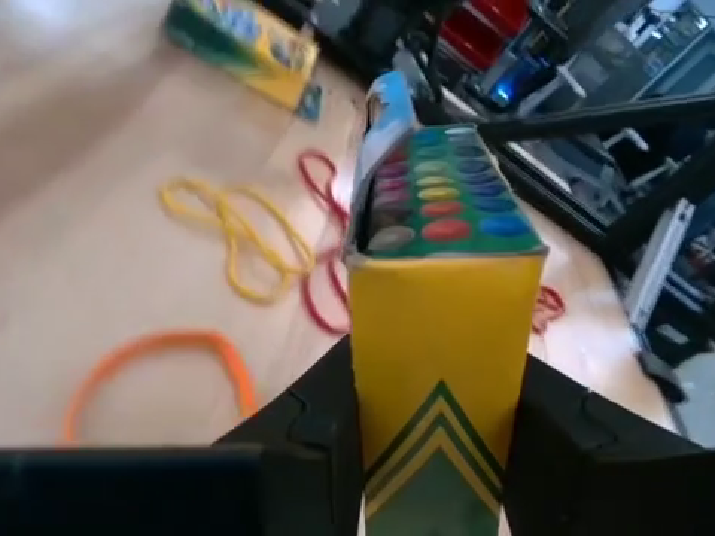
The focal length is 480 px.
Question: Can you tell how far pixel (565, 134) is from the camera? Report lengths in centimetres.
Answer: 48.5

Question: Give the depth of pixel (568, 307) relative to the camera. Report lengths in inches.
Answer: 16.2

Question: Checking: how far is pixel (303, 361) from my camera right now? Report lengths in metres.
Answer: 0.209

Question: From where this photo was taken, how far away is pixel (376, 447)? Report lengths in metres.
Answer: 0.076

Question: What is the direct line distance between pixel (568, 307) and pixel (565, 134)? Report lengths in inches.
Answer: 7.4

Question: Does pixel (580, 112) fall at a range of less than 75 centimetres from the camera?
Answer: yes

